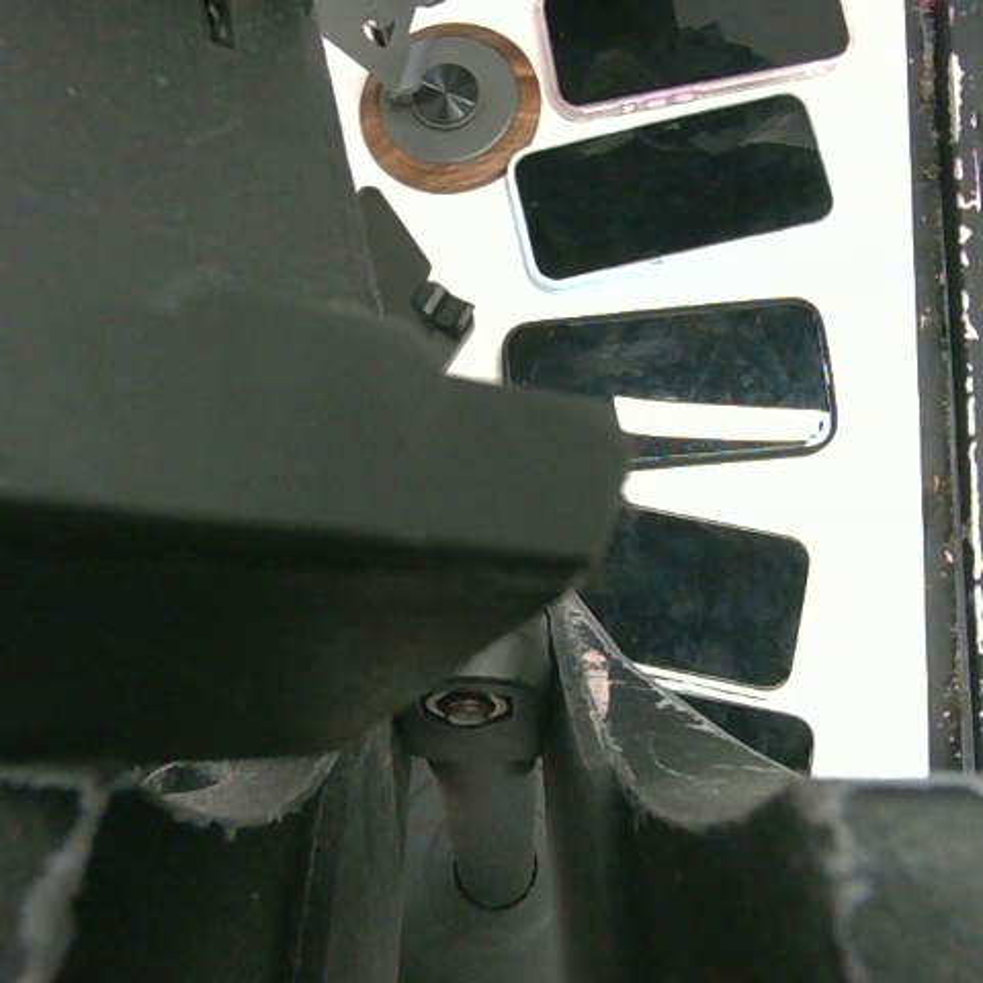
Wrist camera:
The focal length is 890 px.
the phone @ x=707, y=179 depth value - 0.428 meters
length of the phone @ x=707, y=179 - 0.148 meters
